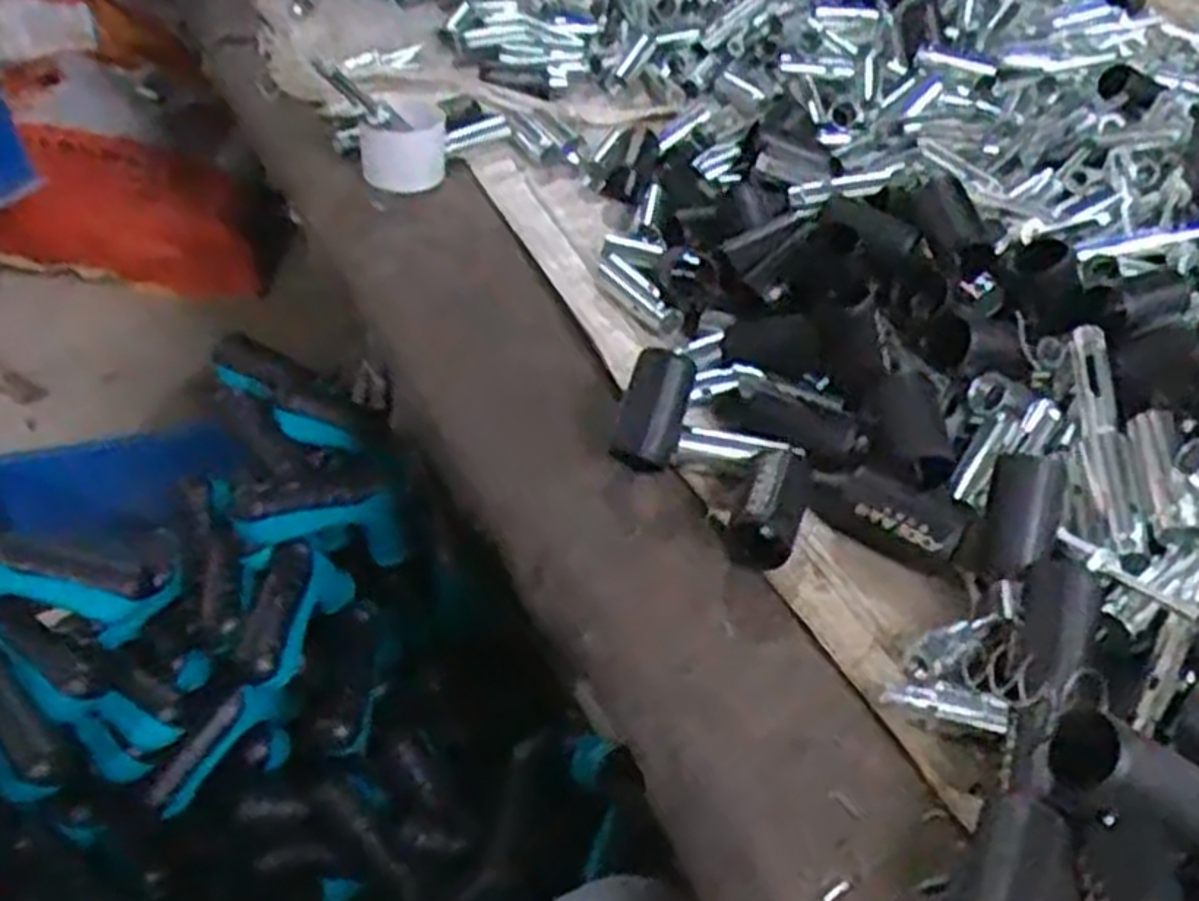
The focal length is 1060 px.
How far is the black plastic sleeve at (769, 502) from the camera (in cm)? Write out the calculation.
Edges: (793, 448), (751, 568)
Actual size ≈ 6.6 cm
Size in the image = √((793 − 751)² + (568 − 448)²) = 127 px
Distance = focal length × actual size / size in the image = 1060 × 6.6 / 127 = 55.1 cm
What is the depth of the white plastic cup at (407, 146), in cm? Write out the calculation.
Edges: (402, 97), (402, 194)
Actual size ≈ 7.5 cm
Size in the image = 194 − 97 = 97 px
Distance = focal length × actual size / size in the image = 1060 × 7.5 / 97 = 82.0 cm
